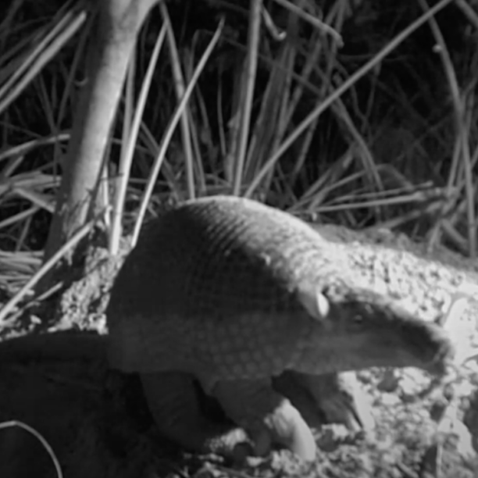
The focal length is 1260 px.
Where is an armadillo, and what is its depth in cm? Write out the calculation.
Pixel: (250, 322)
Edges: (108, 306), (451, 347)
Apparent size = √((451 − 108)² + (347 − 306)²) = 345 px
Physical size ≈ 57.0 cm
Distance = focal length × physical size / apparent size = 1260 × 57.0 / 345 = 208.2 cm
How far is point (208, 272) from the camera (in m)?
2.074
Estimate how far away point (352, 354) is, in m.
1.955
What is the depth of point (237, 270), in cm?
204.5
